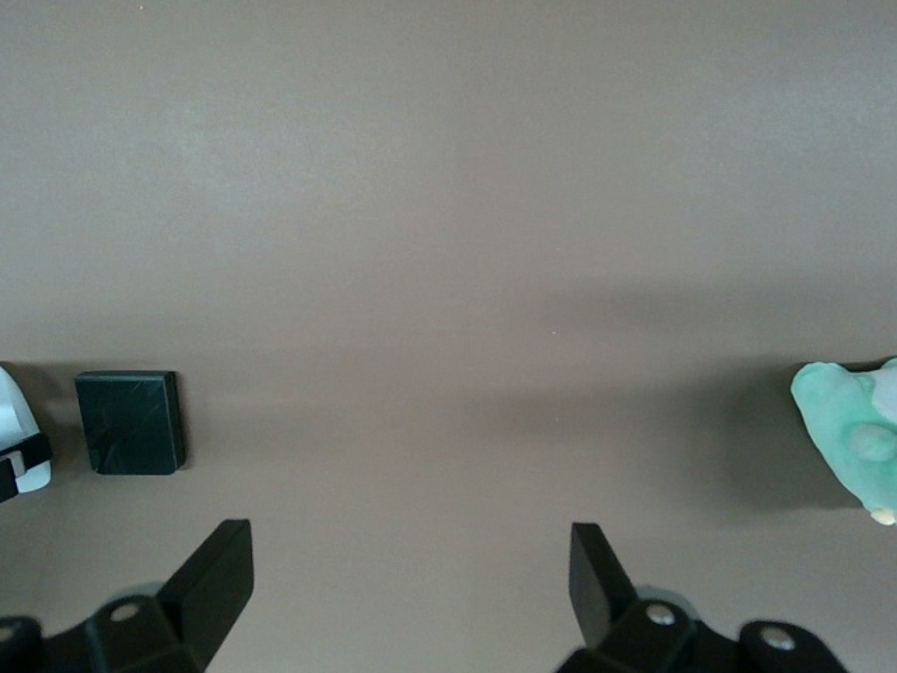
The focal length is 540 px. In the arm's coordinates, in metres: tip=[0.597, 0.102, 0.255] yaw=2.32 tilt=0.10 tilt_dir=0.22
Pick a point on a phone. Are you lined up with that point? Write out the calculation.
Phone: pixel (129, 421)
Where the gripper would land: (450, 349)
Offset right in the picture ≈ -0.255 m
Offset up in the picture ≈ -0.054 m
Picture right, in the arm's axes = (cos(yaw), sin(yaw)) = (cos(2.32), sin(2.32)) = (-0.681, 0.732)
Picture up, in the arm's axes = (-sin(yaw), cos(yaw)) = (-0.732, -0.681)
Move = offset right * picture right + offset up * picture up = -0.255 * (-0.681, 0.732) + (-0.054) * (-0.732, -0.681) = (0.213, -0.150) m
Goal = tip + move = (0.597, 0.102) + (0.213, -0.150) = (0.810, -0.048) m
Distance to move = sqrt(0.213^2 + (-0.150)^2) = 0.261 m
Lined up (within 0.02 m)? 0.261 >= 0.02, so no
